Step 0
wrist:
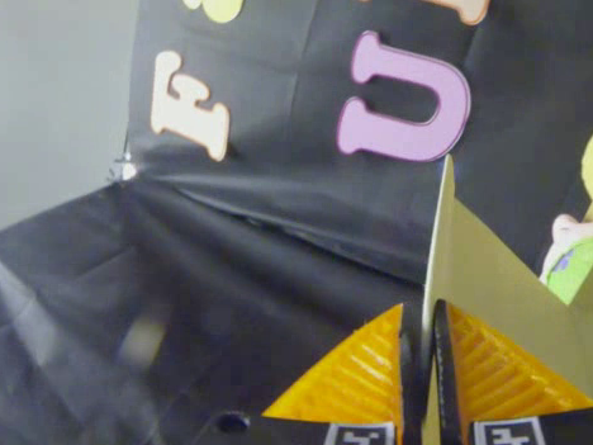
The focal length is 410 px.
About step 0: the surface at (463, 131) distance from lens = 0.852 metres
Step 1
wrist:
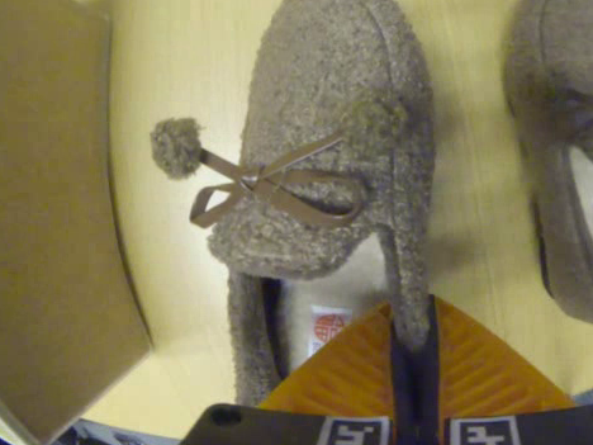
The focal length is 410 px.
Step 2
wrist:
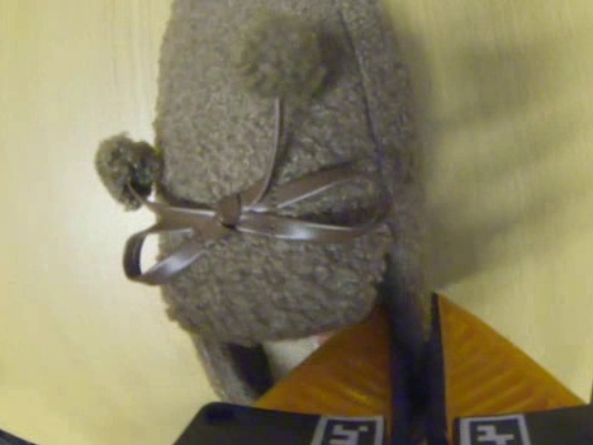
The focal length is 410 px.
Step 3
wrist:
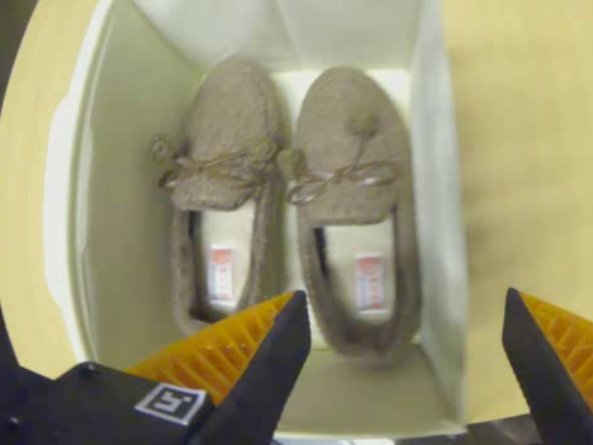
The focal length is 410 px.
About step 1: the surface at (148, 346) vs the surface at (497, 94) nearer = the surface at (497, 94)
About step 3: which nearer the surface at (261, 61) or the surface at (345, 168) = the surface at (345, 168)
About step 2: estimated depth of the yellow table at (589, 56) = 0.155 metres
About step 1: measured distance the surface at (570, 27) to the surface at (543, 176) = 0.091 metres
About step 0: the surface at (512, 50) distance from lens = 0.714 metres
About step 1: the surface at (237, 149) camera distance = 0.247 metres
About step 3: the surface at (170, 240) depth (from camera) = 0.312 metres
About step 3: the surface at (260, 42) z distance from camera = 0.287 metres
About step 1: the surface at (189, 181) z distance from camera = 0.254 metres
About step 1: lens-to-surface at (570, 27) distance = 0.149 metres
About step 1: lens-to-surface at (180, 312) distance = 0.269 metres
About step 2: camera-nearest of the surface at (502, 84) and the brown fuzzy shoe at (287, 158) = the brown fuzzy shoe at (287, 158)
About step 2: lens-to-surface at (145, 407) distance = 0.213 metres
